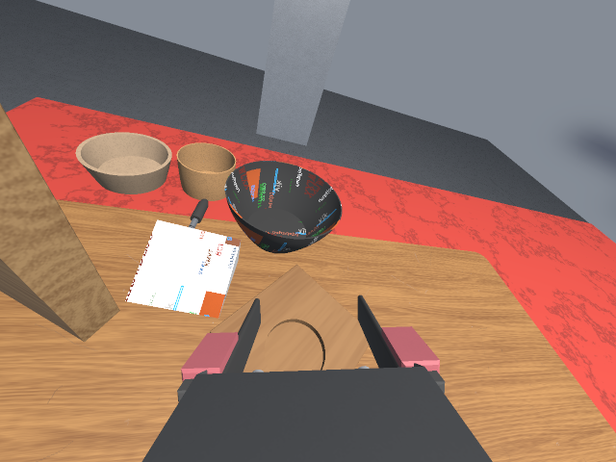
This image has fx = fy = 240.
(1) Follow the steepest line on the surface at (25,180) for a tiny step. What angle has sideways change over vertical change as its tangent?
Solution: approximately 0°
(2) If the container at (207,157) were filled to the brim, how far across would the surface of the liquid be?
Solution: approximately 65 mm
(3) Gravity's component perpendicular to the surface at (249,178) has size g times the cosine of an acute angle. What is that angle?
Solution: approximately 68°
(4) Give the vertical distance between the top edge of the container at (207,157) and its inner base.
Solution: approximately 42 mm
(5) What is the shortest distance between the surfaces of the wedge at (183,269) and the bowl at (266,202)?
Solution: approximately 9 mm
